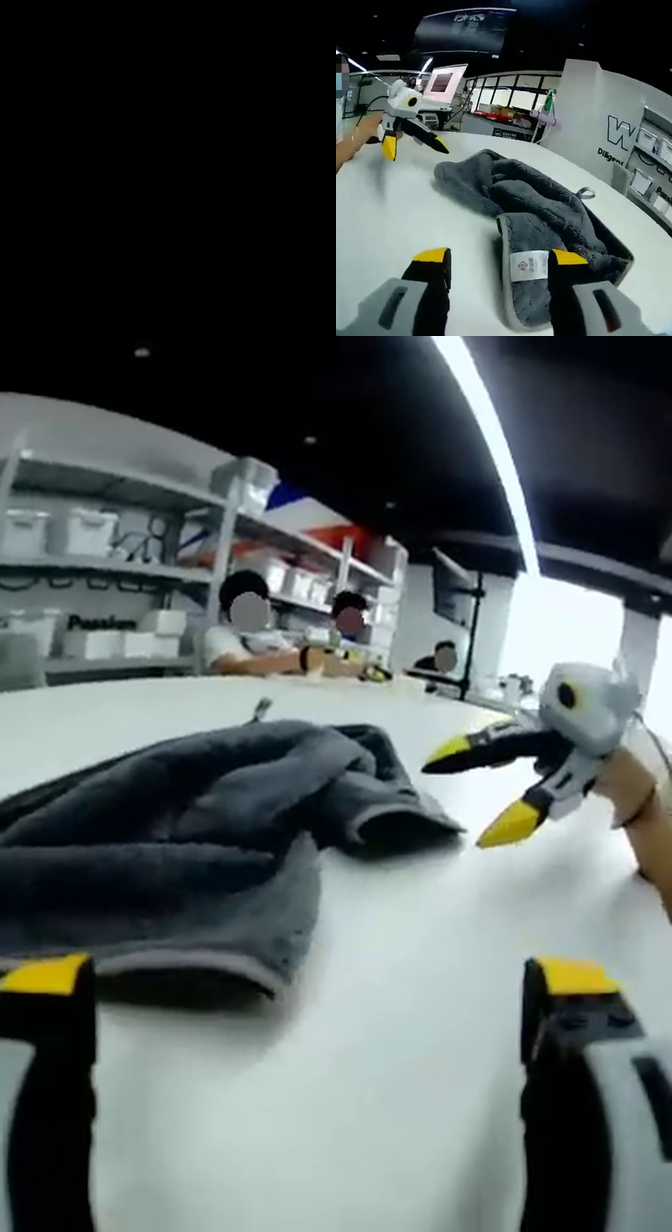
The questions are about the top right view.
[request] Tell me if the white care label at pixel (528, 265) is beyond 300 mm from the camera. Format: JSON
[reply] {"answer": false}
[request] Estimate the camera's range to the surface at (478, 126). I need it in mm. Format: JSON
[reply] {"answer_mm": 2522}
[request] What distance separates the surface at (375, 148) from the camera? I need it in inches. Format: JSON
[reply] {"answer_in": 13.0}
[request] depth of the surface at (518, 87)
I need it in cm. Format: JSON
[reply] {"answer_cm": 404.5}
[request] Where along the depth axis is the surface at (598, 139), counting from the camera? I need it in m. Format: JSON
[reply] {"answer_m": 2.113}
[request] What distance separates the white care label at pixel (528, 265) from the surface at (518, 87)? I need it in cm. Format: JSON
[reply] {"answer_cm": 471.8}
